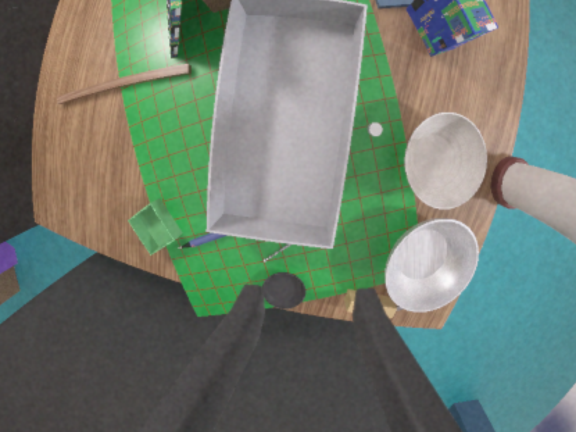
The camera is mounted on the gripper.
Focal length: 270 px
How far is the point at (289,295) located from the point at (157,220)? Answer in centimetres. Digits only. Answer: 24.9
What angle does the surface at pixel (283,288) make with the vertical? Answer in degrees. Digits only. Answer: 90
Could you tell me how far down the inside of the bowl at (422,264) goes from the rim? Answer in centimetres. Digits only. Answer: 4.8
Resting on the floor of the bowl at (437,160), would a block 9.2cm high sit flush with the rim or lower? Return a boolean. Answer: False
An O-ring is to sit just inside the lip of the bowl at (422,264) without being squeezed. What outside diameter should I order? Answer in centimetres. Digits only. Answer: 15.2
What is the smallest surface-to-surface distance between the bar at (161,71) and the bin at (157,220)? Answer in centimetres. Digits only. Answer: 18.4
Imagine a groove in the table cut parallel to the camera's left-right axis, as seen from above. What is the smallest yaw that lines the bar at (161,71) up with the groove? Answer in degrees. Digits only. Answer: 2
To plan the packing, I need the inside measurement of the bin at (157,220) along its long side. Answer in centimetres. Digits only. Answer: 6.4
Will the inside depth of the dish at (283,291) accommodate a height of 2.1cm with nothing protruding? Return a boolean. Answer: False
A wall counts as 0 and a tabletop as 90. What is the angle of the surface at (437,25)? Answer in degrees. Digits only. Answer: 0
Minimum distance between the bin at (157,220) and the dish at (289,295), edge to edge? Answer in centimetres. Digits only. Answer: 15.1
